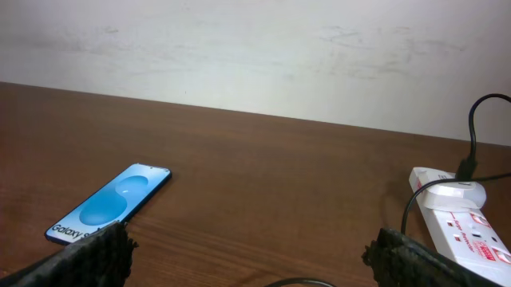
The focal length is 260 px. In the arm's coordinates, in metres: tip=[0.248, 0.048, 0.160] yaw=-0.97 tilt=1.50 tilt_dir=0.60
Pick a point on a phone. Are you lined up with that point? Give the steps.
Phone: pixel (110, 206)
Where the gripper would land if lowered vertically: below the picture
Gap right in the picture ≈ -0.184 m
Gap up in the picture ≈ 0.187 m
Picture right, in the arm's axes = (cos(yaw), sin(yaw)) = (cos(-0.97), sin(-0.97)) = (0.565, -0.825)
Picture up, in the arm's axes = (-sin(yaw), cos(yaw)) = (0.825, 0.565)
Move = gap right * picture right + gap up * picture up = -0.184 * (0.565, -0.825) + 0.187 * (0.825, 0.565) = (0.050, 0.257) m
New position = tip + move = (0.248, 0.048) + (0.050, 0.257) = (0.298, 0.305) m
Length of the move = sqrt(0.050^2 + 0.257^2) = 0.262 m
Lined up (within 0.02 m)? 0.262 >= 0.02, so no
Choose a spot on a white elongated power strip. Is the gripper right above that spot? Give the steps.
White elongated power strip: pixel (467, 242)
Where the gripper would land if lowered vertically: below the picture
Gap right in the picture ≈ 0.233 m
Gap up in the picture ≈ 0.125 m
Picture right, in the arm's axes = (cos(yaw), sin(yaw)) = (cos(-0.97), sin(-0.97)) = (0.565, -0.825)
Picture up, in the arm's axes = (-sin(yaw), cos(yaw)) = (0.825, 0.565)
Move = gap right * picture right + gap up * picture up = 0.233 * (0.565, -0.825) + 0.125 * (0.825, 0.565) = (0.235, -0.122) m
New position = tip + move = (0.248, 0.048) + (0.235, -0.122) = (0.483, -0.074) m
Length of the move = sqrt(0.235^2 + (-0.122)^2) = 0.265 m
Lined up (within 0.02 m)? 0.265 >= 0.02, so no
